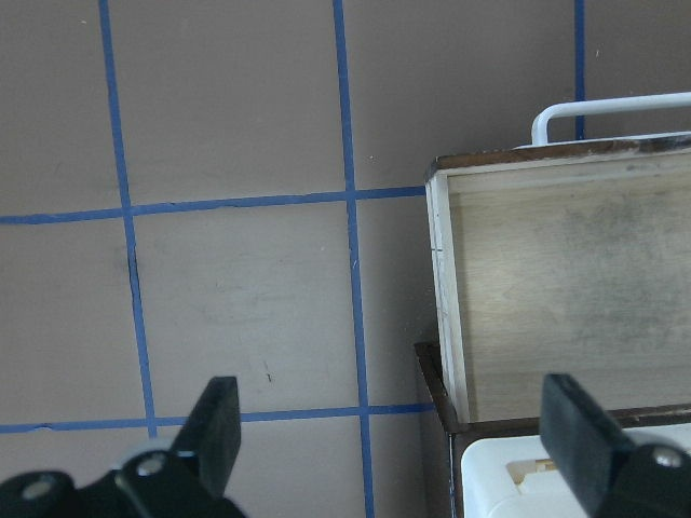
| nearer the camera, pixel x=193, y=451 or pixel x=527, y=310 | pixel x=193, y=451 |
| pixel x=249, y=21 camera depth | 20 inches |
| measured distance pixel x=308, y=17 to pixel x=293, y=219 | 8 inches |
